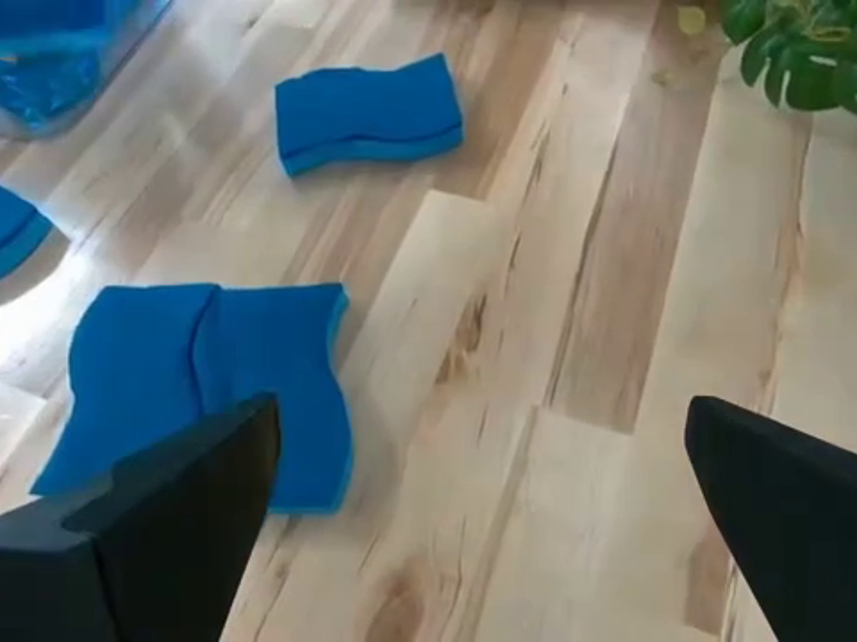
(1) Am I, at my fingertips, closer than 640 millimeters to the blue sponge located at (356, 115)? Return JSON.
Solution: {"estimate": true}
